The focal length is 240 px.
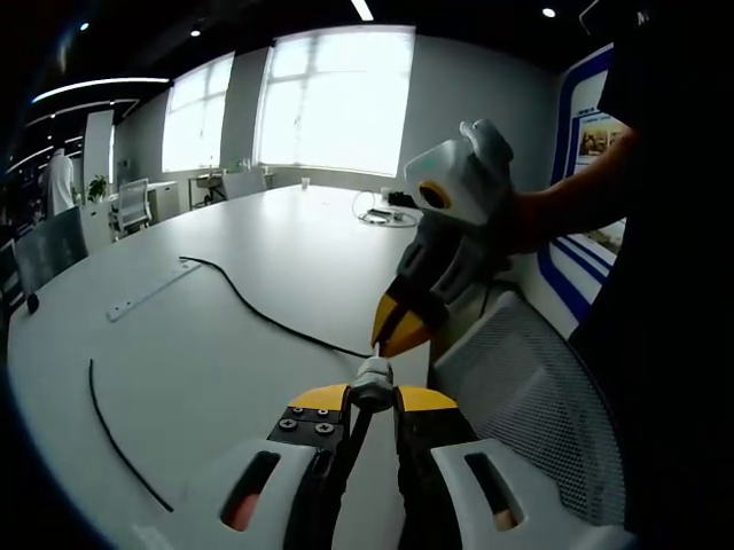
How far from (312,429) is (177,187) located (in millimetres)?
3997

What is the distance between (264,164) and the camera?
2.631 m

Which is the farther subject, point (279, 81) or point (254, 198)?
point (279, 81)

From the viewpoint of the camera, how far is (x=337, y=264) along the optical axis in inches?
24.46

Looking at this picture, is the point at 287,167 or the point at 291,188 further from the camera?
the point at 287,167

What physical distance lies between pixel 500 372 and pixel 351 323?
0.258 meters

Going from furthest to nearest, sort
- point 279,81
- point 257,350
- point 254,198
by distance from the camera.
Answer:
1. point 279,81
2. point 254,198
3. point 257,350

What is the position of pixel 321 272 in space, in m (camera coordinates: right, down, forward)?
(-0.118, -0.014, 0.569)

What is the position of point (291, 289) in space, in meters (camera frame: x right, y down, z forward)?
(-0.165, 0.024, 0.484)

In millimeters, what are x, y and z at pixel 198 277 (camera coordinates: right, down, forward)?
(-400, 0, 461)

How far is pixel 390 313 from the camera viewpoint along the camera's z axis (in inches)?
8.17

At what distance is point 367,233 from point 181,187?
4029 mm

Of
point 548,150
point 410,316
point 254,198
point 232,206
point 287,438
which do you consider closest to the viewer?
point 287,438

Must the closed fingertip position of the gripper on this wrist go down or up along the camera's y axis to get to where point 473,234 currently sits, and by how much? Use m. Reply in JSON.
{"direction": "up", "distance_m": 0.093}

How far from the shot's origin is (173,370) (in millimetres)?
241

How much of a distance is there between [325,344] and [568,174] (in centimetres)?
212.0

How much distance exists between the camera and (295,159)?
2.558m

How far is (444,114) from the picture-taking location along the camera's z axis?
189.3cm

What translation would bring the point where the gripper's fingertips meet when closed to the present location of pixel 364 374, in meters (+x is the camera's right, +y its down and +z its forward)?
(-0.007, -0.009, 0.002)

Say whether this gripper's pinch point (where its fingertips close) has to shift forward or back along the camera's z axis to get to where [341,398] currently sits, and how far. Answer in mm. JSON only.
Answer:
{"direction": "back", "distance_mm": 19}

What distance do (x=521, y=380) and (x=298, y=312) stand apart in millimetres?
364

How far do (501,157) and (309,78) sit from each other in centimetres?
311.1

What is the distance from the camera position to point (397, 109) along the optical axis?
2.065 metres

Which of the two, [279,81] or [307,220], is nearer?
[307,220]

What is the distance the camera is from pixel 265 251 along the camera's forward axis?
2.084 feet

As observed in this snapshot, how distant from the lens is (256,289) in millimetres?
462

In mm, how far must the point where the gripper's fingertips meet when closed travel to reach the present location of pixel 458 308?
99
